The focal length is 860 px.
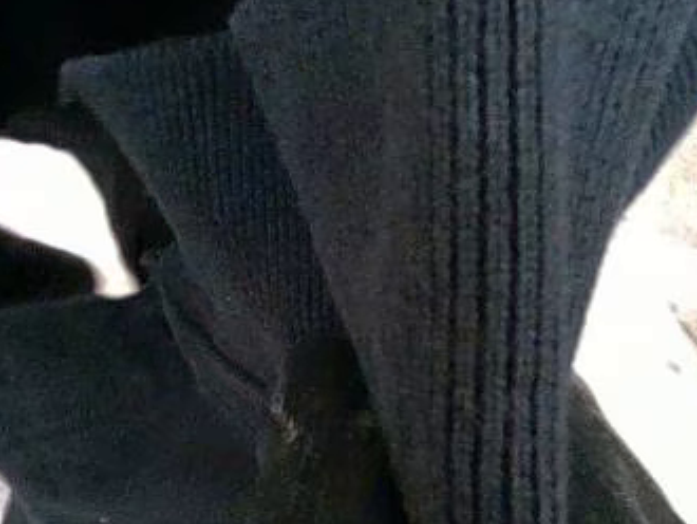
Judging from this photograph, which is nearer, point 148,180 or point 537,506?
point 537,506

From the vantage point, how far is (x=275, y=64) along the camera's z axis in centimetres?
7.9

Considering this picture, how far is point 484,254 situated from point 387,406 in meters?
0.014

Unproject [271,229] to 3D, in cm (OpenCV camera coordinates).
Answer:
(-0.9, -0.4, 10.0)

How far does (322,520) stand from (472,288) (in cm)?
2.0

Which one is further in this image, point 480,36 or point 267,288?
point 267,288

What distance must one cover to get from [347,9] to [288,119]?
0.014m

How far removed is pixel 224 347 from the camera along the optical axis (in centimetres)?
12.1

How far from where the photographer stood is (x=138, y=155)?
105 mm

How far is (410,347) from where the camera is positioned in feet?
0.202

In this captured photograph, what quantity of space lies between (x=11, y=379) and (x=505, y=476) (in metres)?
0.128

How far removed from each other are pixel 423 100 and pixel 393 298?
1.4cm

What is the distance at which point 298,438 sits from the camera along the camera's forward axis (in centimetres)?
6.7

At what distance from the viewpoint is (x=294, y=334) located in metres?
0.098

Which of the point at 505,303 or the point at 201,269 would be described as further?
the point at 201,269

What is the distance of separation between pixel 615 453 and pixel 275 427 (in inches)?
1.06

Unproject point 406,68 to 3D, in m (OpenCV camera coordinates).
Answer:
(0.004, -0.014, 0.062)

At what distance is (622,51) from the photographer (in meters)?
0.063

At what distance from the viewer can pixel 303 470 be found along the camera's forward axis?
0.211ft

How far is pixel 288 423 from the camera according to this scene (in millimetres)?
70

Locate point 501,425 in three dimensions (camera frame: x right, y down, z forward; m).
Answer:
(0.010, 0.011, 0.058)
